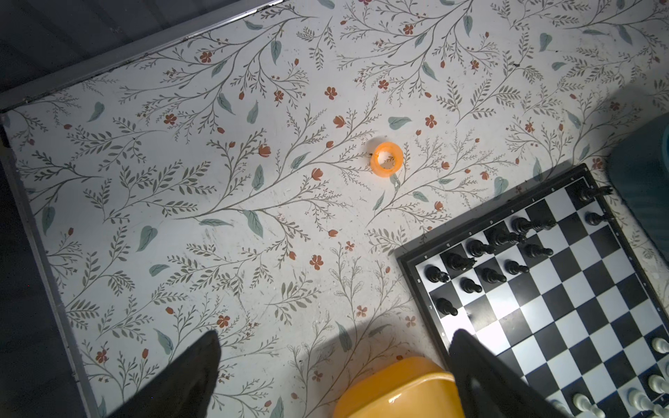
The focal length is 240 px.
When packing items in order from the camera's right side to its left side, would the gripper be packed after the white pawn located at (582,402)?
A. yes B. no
A.
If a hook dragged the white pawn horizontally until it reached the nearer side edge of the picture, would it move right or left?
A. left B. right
B.
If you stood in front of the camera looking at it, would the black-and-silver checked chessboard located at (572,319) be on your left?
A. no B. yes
B.
